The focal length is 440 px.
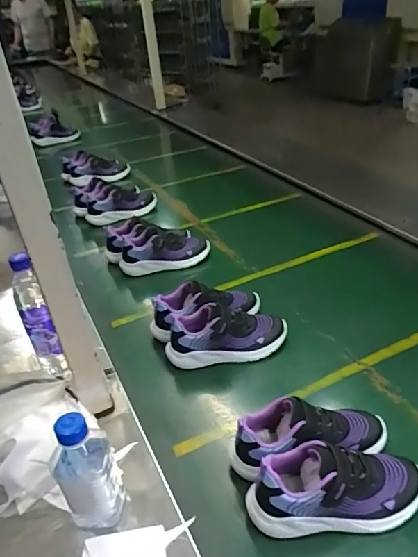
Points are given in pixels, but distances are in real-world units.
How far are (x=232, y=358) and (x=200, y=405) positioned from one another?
0.108 meters

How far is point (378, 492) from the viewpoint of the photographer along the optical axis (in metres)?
0.496

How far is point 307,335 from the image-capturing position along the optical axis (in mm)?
794

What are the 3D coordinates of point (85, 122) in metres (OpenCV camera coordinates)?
(-0.632, -0.795, 2.341)

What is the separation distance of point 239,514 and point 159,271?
23.87 inches

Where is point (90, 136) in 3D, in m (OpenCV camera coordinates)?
(-0.507, -0.608, 1.961)

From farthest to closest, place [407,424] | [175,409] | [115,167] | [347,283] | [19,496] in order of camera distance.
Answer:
[115,167] > [347,283] > [175,409] > [407,424] > [19,496]

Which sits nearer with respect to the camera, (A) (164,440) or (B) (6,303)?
(A) (164,440)

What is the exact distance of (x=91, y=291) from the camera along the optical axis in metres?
0.989

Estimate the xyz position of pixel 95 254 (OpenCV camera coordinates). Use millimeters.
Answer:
(-284, -59, 1126)

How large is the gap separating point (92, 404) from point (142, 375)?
16.0cm

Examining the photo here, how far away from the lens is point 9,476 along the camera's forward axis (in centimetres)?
55.6

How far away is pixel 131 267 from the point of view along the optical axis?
3.376ft

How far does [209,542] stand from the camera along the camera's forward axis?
0.530 metres

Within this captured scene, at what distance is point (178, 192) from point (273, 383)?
845 mm

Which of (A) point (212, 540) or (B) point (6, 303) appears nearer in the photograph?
(A) point (212, 540)

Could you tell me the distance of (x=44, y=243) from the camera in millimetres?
512

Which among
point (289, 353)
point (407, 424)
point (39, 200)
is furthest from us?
point (289, 353)

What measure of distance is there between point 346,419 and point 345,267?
0.475 metres

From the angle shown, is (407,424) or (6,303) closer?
(407,424)

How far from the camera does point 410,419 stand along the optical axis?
0.625 meters

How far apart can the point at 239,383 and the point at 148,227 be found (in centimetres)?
43.9

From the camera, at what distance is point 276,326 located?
0.795m
